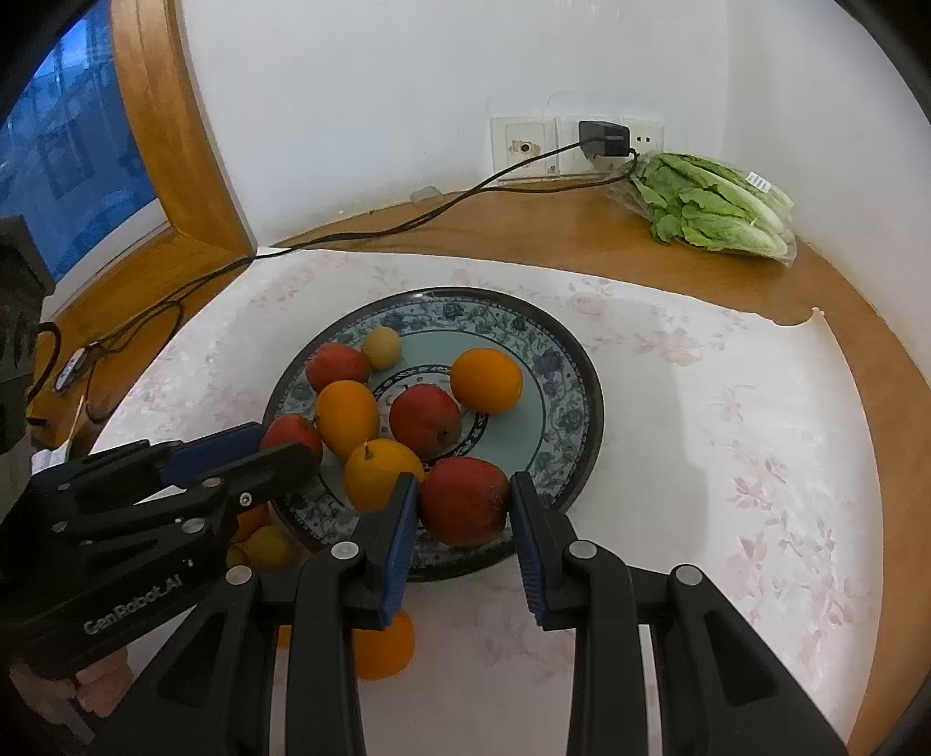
Does a 2 centimeters opening suffice to grasp the orange located at <486, 379> across its width? No
Of the two, the blue-patterned plate located at <551, 437> and the wall socket located at <645, 132>, which is closest to the camera? Tell me briefly. Closer: the blue-patterned plate
Give the 3D distance separating the orange located at <486, 379> and the blue-patterned plate located at <551, 437>. Give it in centimeters. Tell me briefly. roughly 4.1 centimeters
